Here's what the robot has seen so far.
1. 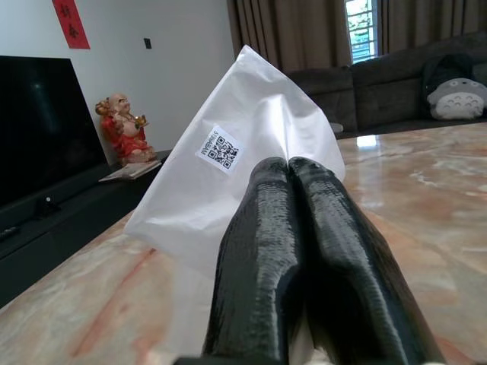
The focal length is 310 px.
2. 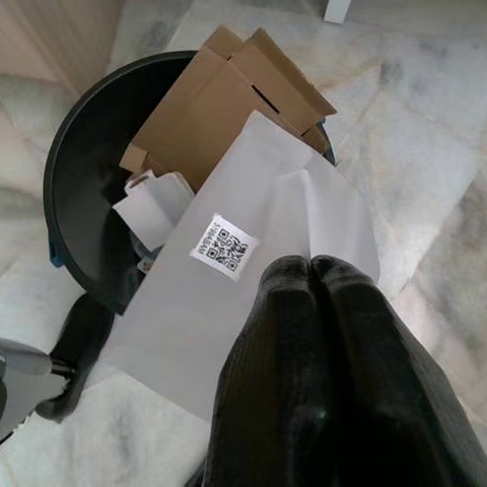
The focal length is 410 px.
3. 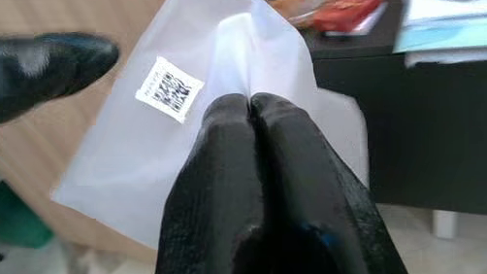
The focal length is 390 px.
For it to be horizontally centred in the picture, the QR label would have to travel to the right.
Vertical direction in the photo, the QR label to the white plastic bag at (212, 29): up.
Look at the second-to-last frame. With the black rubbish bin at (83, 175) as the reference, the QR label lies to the right in the picture.
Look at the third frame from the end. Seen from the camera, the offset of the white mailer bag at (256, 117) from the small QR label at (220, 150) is 0.6 inches to the right, 0.6 inches up and 0.3 inches forward.
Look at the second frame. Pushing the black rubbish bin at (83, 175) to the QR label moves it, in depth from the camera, closer
